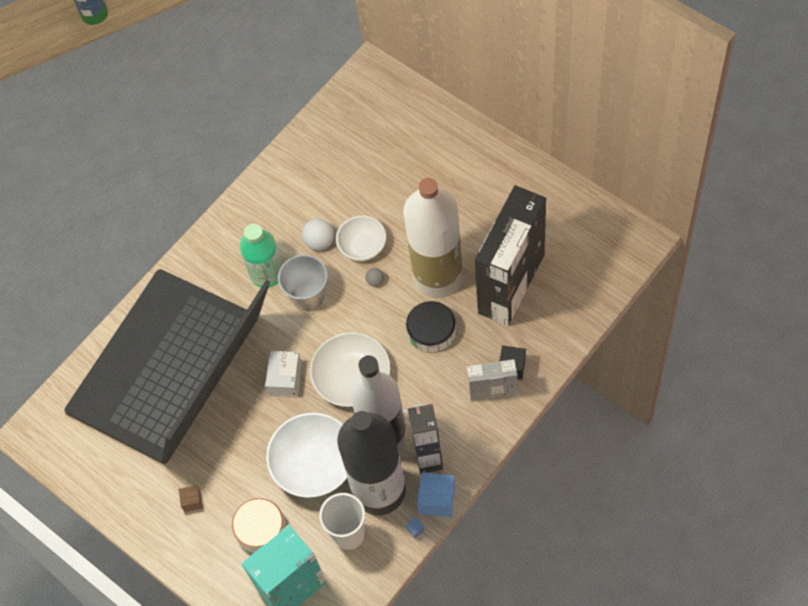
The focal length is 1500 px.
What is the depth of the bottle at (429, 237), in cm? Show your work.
True size ≈ 8.7 cm
Opposite edges: (407, 241), (460, 234)
Size in pixels = √((460 − 407)² + (241 − 234)²) = 53 px
Distance from the camera = focal length × true size / size in pixels = 1500 × 8.7 / 53 = 246.2 cm
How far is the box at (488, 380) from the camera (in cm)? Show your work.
True size ≈ 8.0 cm
Opposite edges: (468, 383), (516, 376)
Size in pixels = √((516 − 468)² + (383 − 376)²) = 49 px
Distance from the camera = focal length × true size / size in pixels = 1500 × 8.0 / 49 = 244.9 cm
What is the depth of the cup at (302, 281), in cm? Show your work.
True size ≈ 9.5 cm
Opposite edges: (302, 255), (302, 310)
Size in pixels = 310 − 255 = 55 px
Distance from the camera = focal length × true size / size in pixels = 1500 × 9.5 / 55 = 259.1 cm
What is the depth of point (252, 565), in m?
2.251
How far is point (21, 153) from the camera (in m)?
3.866
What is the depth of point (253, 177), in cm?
273.5
